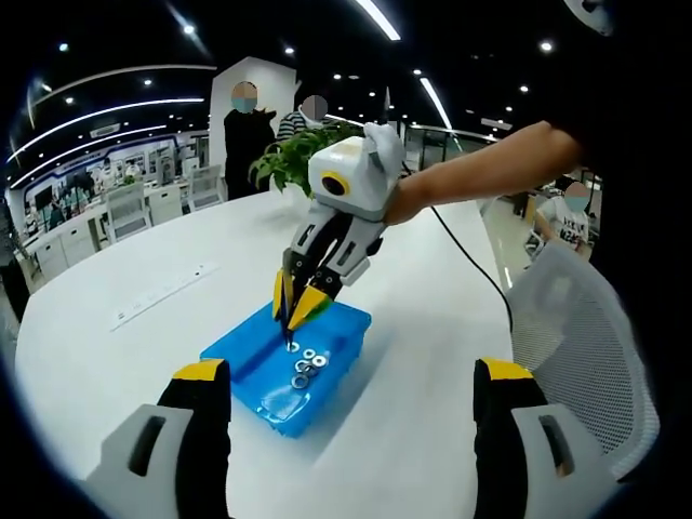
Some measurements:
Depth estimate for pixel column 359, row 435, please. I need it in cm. around 17.4 centimeters
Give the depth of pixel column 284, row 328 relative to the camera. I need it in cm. around 20.9 centimeters
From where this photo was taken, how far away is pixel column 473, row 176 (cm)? around 22.0 centimeters
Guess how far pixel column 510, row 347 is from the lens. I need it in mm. around 269 millimeters
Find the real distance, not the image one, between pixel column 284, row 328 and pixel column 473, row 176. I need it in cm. around 25.8 centimeters
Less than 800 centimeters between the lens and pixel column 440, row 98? yes
